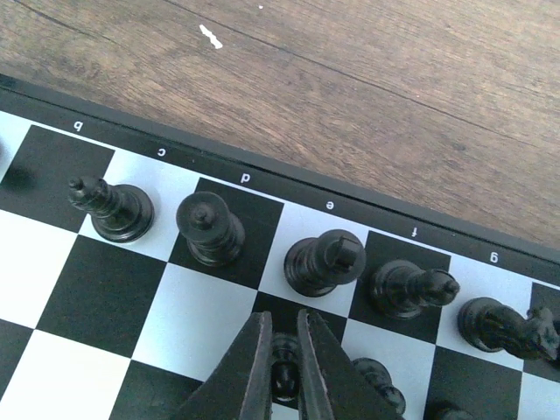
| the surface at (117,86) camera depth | 14.5 cm. |
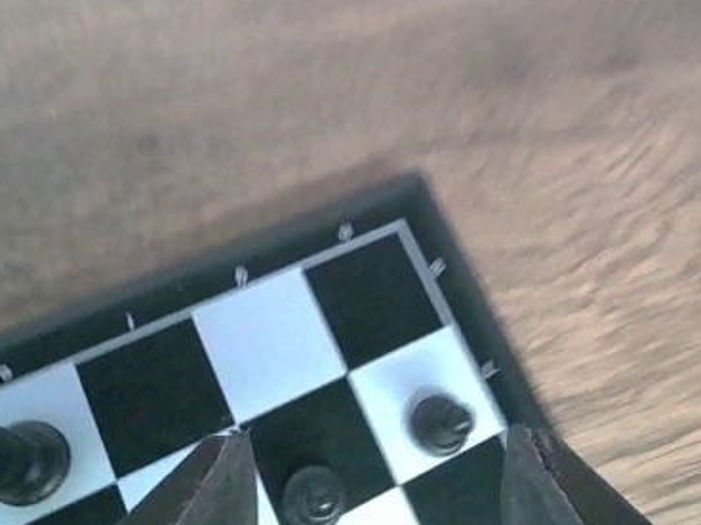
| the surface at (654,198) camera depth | 24.9 cm. |
